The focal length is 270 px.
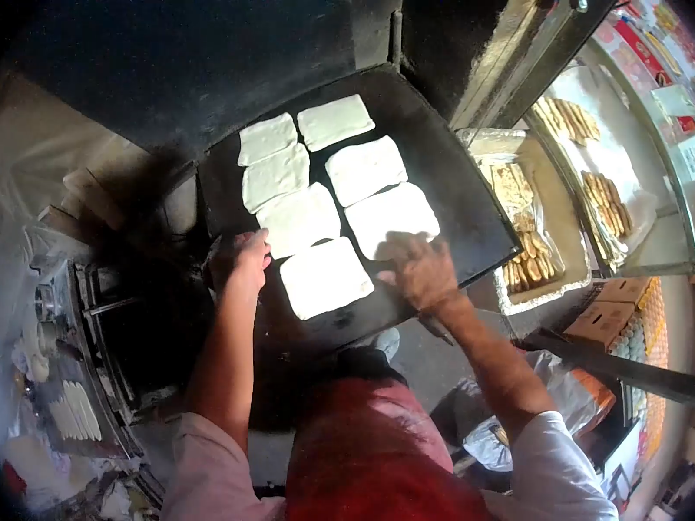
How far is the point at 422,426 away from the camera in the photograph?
51.4 cm

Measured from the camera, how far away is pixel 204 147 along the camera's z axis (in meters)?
0.60

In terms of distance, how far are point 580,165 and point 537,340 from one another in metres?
0.91

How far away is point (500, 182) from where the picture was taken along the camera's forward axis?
0.81 meters

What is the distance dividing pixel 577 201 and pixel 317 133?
0.80 metres

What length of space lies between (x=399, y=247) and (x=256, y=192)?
1.091 feet

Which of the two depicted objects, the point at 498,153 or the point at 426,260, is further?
the point at 498,153

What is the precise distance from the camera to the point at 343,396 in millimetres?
586

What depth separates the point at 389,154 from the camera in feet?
1.77

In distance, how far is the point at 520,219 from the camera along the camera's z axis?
0.86 meters

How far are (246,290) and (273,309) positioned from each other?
0.17 meters

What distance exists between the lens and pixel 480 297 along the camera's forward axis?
1720mm

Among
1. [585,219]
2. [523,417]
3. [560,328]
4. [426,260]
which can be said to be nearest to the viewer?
[523,417]

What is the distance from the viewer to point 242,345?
1.072 ft

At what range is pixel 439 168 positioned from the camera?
1.711 ft

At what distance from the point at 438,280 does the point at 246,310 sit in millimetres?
293

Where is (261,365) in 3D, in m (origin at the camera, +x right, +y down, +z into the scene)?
(-0.184, 0.222, 0.514)

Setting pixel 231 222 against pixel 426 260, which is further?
pixel 231 222

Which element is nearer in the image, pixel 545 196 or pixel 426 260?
pixel 426 260

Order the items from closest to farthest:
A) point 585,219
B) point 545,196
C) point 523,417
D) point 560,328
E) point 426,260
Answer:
point 523,417
point 426,260
point 585,219
point 545,196
point 560,328

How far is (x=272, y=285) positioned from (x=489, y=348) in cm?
41.0

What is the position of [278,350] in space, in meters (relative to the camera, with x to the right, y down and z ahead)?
(-0.144, 0.184, 0.517)

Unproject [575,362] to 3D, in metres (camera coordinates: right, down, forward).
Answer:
(0.905, 0.404, 0.709)
